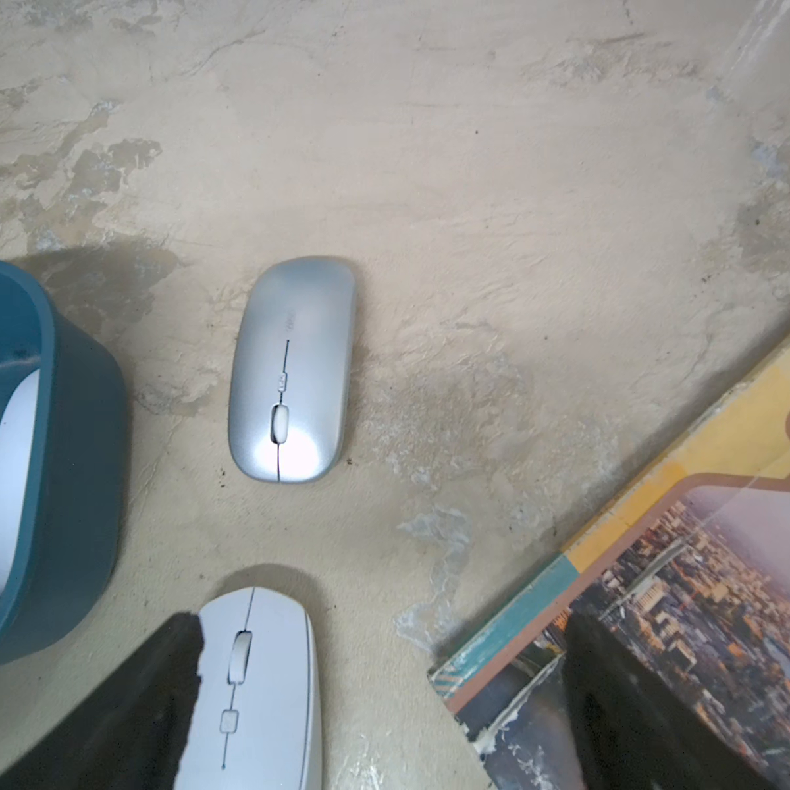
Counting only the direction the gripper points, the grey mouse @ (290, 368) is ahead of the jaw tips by 12.7 cm.
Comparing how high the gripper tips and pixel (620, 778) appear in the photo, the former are higher.
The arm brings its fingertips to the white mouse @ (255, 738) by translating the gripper 4.7 cm to the left, 9.0 cm down and 2.9 cm forward.
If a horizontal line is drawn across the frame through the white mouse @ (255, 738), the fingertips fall above it.
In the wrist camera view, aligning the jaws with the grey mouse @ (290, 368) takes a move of 4.4 cm to the left and 0.4 cm up.
